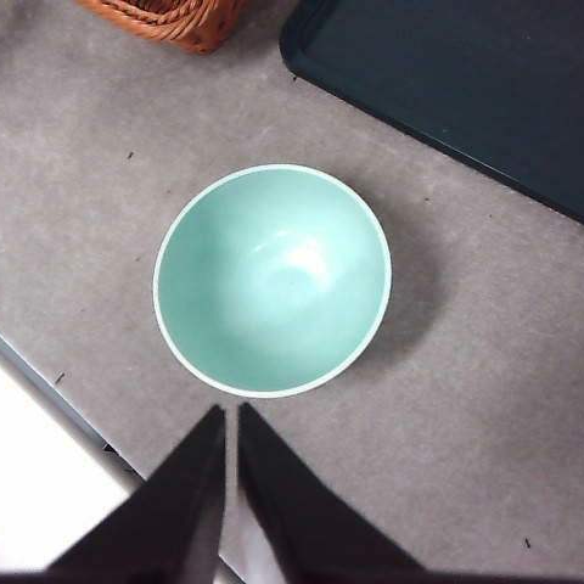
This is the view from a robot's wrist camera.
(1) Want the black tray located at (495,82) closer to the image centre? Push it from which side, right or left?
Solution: right
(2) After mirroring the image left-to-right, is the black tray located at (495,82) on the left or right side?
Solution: left
